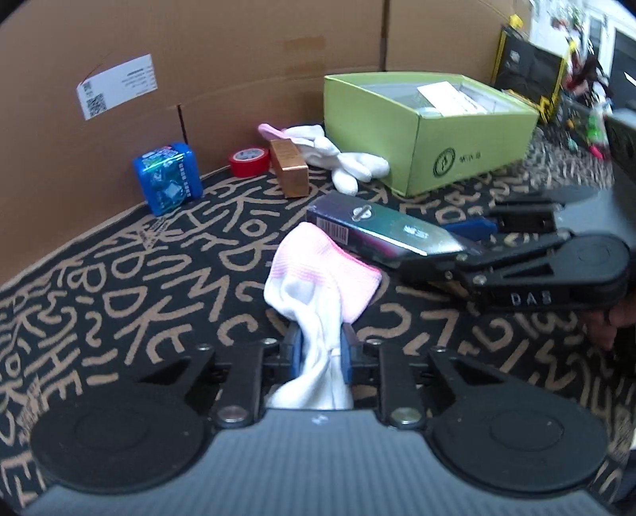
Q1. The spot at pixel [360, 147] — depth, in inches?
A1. Roughly 12.2 inches.

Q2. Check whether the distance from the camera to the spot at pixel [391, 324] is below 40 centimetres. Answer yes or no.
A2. Yes.

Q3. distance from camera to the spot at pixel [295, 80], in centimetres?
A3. Roughly 34.0 centimetres.

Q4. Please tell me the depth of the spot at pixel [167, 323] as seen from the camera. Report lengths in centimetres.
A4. Roughly 17.6 centimetres.

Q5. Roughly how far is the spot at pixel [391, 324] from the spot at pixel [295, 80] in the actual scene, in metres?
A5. Roughly 0.329 metres.

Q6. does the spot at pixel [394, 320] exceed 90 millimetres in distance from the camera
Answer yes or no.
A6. Yes.

